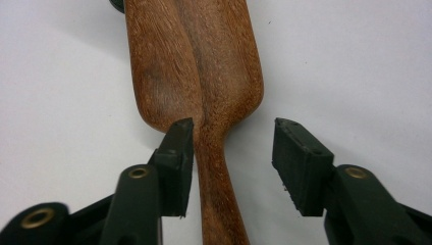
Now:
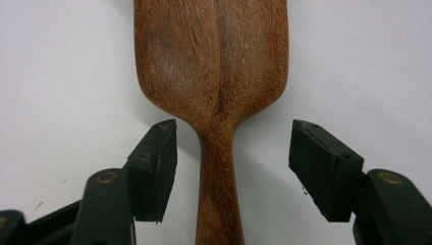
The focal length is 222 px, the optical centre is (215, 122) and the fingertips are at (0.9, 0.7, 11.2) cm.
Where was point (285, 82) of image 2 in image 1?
[262, 90]
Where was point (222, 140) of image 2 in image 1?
[212, 148]
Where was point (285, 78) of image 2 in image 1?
[261, 86]
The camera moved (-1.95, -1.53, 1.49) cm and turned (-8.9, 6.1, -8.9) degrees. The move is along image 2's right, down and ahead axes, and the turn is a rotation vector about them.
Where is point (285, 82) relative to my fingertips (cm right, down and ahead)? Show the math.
In image 1: (262, 90)
Lens distortion: small
Without the rotation = (262, 90) rotated by (8.9, -6.1, 8.9) degrees = (246, 61)
Disparity in x = 246 - 285 = -39 px
Pixels from centre = 246 - 215 = 31 px
Depth = (focal length * move right - pixels from centre * move ahead) / disparity = (222 * (-1.95) - 31 * 1.49) / (-39) = (-432.9 - 46.19) / (-39) = -479.09 / (-39) = 12.3 cm
Right of the camera = (x - centre x) * depth / focal length = (285 - 215) * 12.3 / 222 = 3.9 cm
Down from the camera = (y - centre y) * depth / focal length = (82 - 122) * 12.3 / 222 = -2.2 cm
Offset = (right, down, depth) - fingertips = (3.9, -2.2, 12.3) - (0.9, 0.7, 11.2) = (3.0, -2.9, 1.1) cm
Between the fingers? no
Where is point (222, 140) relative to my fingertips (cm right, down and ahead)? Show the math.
In image 1: (212, 148)
Lens distortion: small
Without the rotation = (212, 148) rotated by (8.9, -6.1, 8.9) degrees = (187, 111)
Disparity in x = 187 - 222 = -35 px
Pixels from centre = 187 - 215 = -28 px
Depth = (focal length * move right - pixels from centre * move ahead) / disparity = (222 * (-1.95) - (-28) * 1.49) / (-35) = (-432.9 - (-41.72)) / (-35) = -391.18 / (-35) = 11.2 cm
Right of the camera = (x - centre x) * depth / focal length = (222 - 215) * 11.2 / 222 = 0.4 cm
Down from the camera = (y - centre y) * depth / focal length = (140 - 122) * 11.2 / 222 = 0.9 cm
Offset = (right, down, depth) - fingertips = (0.4, 0.9, 11.2) - (0.9, 0.7, 11.2) = (-0.5, 0.2, 0.0) cm
Between the fingers? yes
